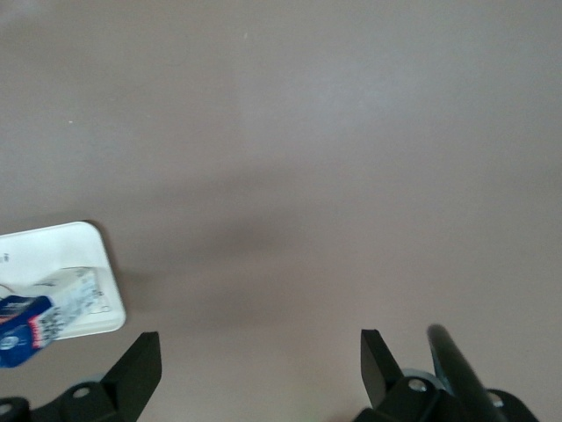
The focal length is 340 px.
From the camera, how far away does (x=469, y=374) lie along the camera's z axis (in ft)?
0.35

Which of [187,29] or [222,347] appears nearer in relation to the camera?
[187,29]

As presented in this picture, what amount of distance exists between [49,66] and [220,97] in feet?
0.94

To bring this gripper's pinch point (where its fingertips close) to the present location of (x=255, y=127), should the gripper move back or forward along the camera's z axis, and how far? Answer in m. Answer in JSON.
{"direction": "forward", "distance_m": 0.400}

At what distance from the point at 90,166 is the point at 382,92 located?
0.51 metres

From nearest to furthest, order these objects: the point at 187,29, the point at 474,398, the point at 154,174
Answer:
the point at 474,398 < the point at 187,29 < the point at 154,174

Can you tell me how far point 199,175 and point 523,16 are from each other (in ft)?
1.85

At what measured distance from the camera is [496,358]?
64.7 centimetres

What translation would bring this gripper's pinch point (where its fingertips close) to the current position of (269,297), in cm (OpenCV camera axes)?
(-1.5, 9.9, 47.0)

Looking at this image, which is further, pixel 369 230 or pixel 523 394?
pixel 523 394

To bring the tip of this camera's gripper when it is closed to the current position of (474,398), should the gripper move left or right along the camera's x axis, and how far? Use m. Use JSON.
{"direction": "right", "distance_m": 0.067}

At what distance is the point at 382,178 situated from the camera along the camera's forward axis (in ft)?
1.89

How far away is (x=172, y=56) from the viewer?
0.54 meters

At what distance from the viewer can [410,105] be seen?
0.55 meters

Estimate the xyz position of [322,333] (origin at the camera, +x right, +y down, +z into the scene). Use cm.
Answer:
(7.6, 23.1, 64.7)

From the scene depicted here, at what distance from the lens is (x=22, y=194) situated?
0.60 metres

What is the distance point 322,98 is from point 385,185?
17.8 cm

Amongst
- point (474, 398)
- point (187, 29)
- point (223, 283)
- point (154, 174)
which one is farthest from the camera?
point (223, 283)

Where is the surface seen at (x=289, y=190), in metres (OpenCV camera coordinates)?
(0.011, -0.038, 0.586)

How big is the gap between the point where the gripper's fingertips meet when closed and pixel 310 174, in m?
0.44

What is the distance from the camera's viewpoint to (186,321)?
2.136ft

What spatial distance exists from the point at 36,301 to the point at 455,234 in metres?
0.68

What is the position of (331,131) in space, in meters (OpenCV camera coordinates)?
(0.080, -0.133, 0.561)

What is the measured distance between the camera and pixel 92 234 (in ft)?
2.00

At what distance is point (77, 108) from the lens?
566mm

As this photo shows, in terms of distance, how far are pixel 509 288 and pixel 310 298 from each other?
0.36 m
